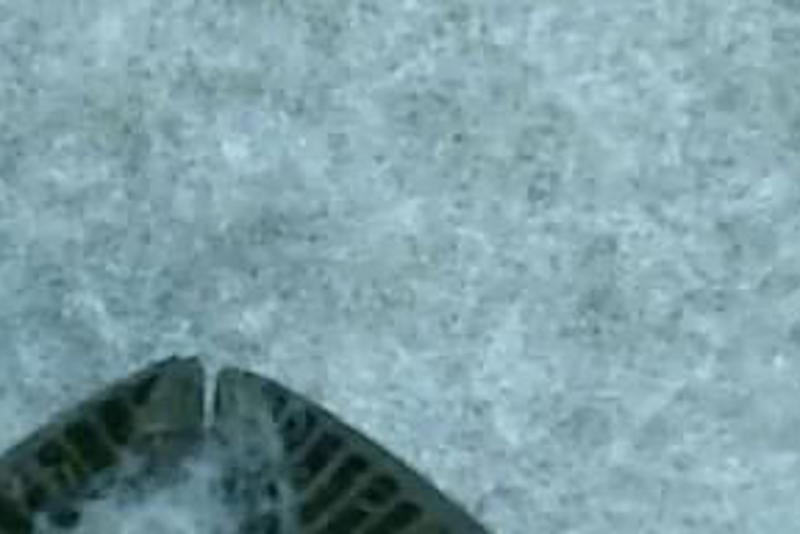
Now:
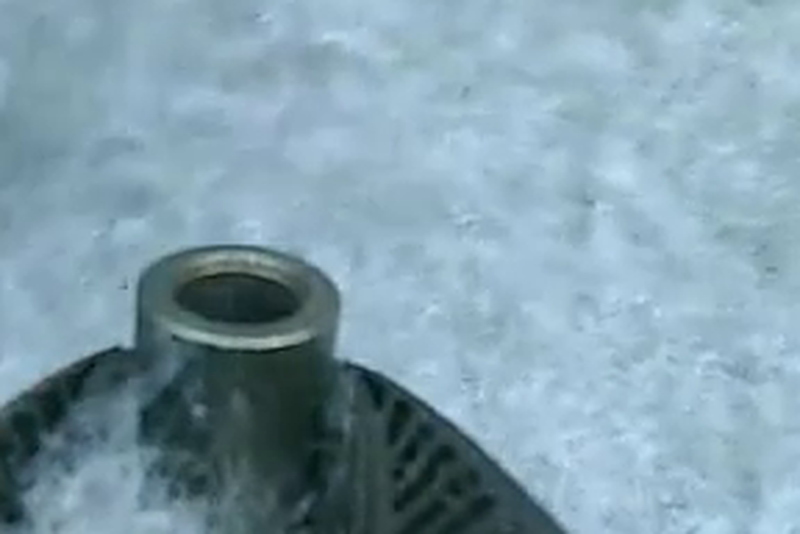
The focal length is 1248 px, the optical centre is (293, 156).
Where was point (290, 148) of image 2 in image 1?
out of view
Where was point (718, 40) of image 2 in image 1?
out of view
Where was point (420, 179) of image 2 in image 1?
out of view
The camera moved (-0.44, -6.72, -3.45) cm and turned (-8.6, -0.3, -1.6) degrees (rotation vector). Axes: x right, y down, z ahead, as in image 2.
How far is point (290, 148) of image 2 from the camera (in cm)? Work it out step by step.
Match in image 1: out of view, so can't triangulate
Estimated depth ≈ 17.4 cm
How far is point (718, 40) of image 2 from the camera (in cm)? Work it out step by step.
Match in image 1: out of view, so can't triangulate
Estimated depth ≈ 17.3 cm
